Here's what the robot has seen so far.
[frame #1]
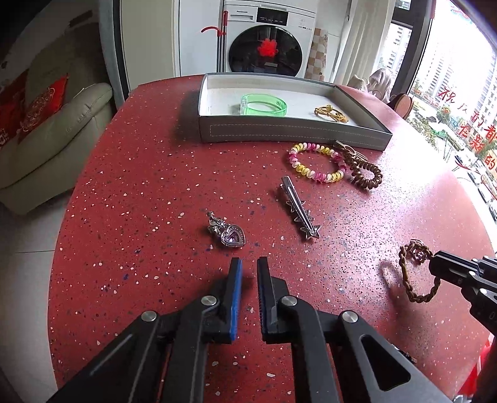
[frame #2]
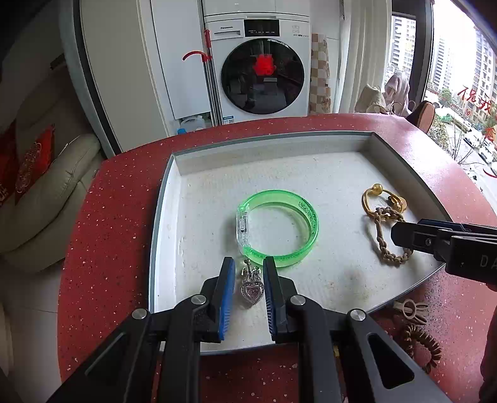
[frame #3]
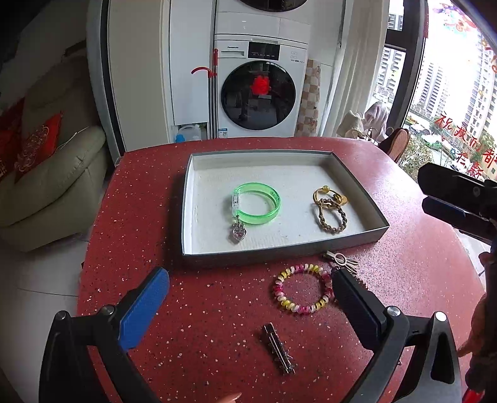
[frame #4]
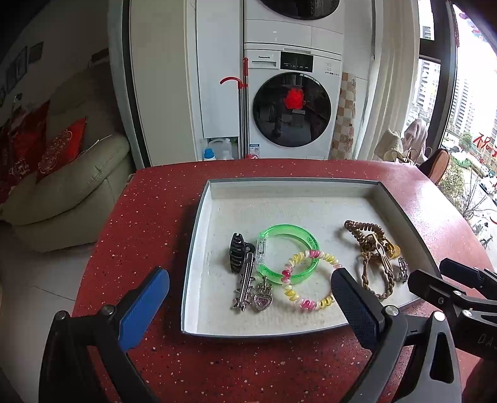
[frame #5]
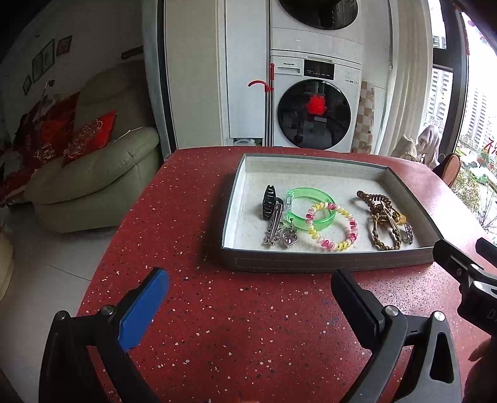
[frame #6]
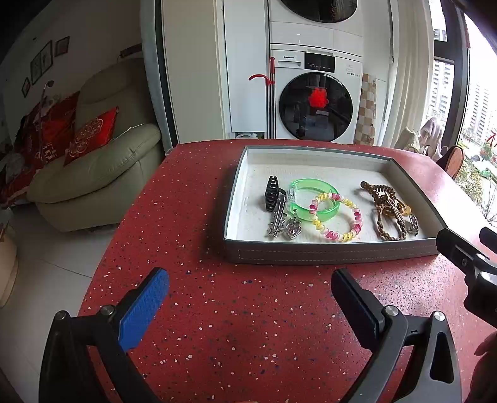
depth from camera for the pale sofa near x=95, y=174 67.9 centimeters, roughly.
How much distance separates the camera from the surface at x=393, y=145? It's about 100.1 centimeters away.
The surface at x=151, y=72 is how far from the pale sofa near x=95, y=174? Looks like 57.7 centimeters.
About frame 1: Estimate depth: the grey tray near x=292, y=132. Roughly 22.6 centimeters from the viewpoint.
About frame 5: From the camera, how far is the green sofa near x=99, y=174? About 67.4 centimeters.
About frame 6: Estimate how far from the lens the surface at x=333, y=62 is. Looks like 88.3 centimeters.
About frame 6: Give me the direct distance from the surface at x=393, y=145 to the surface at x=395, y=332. Estimated: 139.1 centimeters.
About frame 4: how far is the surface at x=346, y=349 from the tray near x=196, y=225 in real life About 21.1 centimeters apart.
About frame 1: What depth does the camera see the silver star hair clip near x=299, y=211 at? About 16.2 centimeters.
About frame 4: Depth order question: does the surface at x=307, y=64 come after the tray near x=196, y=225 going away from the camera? Yep.
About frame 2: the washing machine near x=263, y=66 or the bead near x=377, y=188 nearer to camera Going with the bead.
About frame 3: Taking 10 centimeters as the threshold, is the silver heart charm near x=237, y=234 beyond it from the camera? Yep.
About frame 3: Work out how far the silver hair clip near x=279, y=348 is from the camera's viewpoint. The silver hair clip near x=279, y=348 sits about 15.0 centimeters away.
